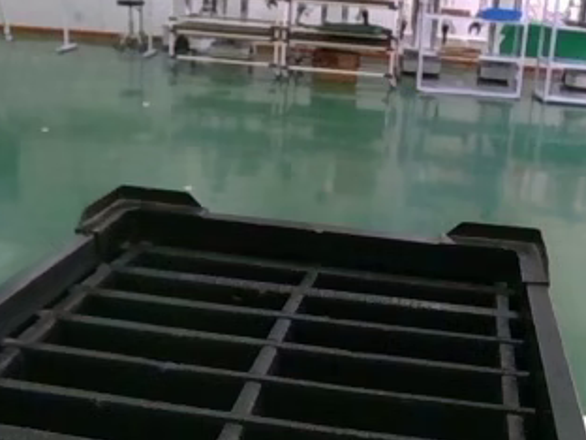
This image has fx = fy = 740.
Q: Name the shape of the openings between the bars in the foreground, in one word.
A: Rectangular
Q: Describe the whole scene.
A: A large black crate-like frame with a grid of bars fills the foreground. Behind it is a shiny green floor that reflects the light. Racks and shelving with various items stand along the far side of the room.
Q: How much extra distance from the camera does the spot at (6,185) have compared with the spot at (10,328)? A rough figure will do. Answer in a sentence.
A: The extra depth of the spot at (6,185) over the spot at (10,328) is 10 ft.
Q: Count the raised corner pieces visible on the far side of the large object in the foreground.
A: There are two raised corner pieces visible.
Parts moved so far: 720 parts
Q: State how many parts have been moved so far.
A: So far, 720 parts have been moved.
